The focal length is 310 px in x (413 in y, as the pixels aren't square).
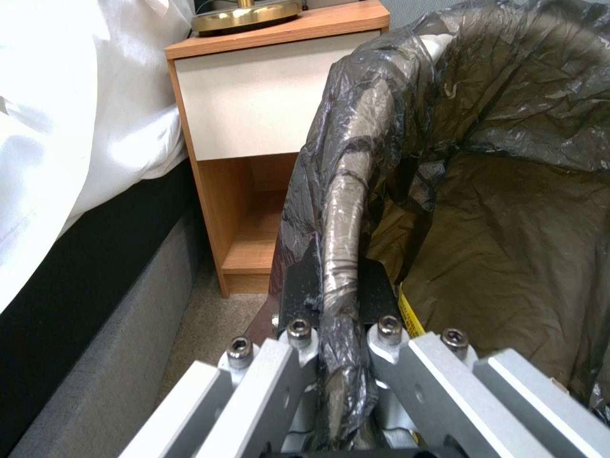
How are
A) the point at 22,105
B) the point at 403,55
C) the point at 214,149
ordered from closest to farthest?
the point at 403,55 < the point at 22,105 < the point at 214,149

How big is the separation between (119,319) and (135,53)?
330mm

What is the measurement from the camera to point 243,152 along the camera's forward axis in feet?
1.993

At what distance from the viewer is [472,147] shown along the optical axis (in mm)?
195

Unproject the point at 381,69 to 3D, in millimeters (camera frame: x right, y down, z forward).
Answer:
(37, -57, 144)

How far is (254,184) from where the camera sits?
957 millimetres

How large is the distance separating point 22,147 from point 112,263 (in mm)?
225

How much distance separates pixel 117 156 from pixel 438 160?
453 millimetres

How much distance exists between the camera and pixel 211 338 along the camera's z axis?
2.240 feet

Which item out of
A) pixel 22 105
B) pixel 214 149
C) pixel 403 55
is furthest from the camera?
pixel 214 149

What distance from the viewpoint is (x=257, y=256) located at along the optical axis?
2.468 ft

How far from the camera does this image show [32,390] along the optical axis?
0.355 meters

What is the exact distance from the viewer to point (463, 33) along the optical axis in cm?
15.5

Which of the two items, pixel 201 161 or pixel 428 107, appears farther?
pixel 201 161

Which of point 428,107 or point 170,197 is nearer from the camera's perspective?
point 428,107

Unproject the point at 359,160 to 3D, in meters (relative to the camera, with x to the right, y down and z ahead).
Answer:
(0.023, -0.022, 0.125)

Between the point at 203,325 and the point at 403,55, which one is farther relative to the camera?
the point at 203,325

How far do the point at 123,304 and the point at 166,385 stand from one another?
176 millimetres

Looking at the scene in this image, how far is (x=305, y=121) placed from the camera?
22.43 inches

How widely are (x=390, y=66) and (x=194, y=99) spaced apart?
0.515 meters

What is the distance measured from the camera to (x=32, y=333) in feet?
1.145

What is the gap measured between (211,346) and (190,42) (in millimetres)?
457

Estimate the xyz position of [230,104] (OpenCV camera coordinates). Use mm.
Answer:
(-134, -179, 574)
